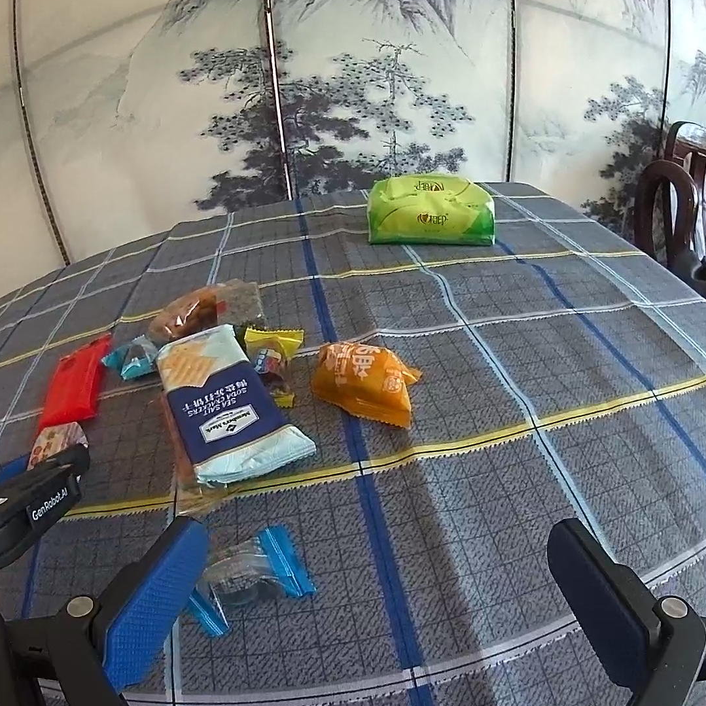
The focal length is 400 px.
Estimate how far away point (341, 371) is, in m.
0.220
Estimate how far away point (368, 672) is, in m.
0.136
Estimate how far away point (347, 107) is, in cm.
59.3
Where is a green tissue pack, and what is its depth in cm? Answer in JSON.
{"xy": [412, 208], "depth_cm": 38.0}
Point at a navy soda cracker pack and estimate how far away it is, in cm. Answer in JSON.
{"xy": [234, 432], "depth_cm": 19.0}
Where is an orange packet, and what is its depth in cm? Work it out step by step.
Pixel: (361, 379)
Edge pixels: (357, 416), (374, 346)
Size in the image = √((374 - 357)² + (416 - 346)²) = 72 px
True size ≈ 4.0 cm
Distance = focal length · true size / size in the image = 400 · 4.0 / 72 = 22.2 cm
